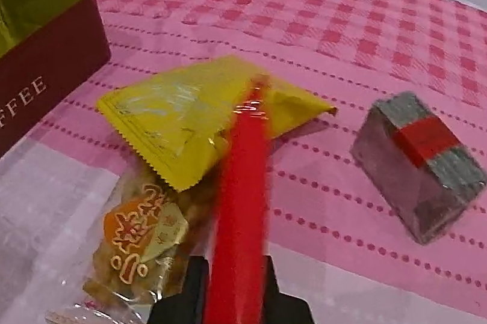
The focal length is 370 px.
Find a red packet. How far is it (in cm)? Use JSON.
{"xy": [236, 289], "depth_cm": 7.8}
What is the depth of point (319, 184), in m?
0.168
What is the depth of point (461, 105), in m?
0.197
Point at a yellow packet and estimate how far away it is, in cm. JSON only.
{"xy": [176, 115], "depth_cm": 15.7}
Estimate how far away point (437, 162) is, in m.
0.130
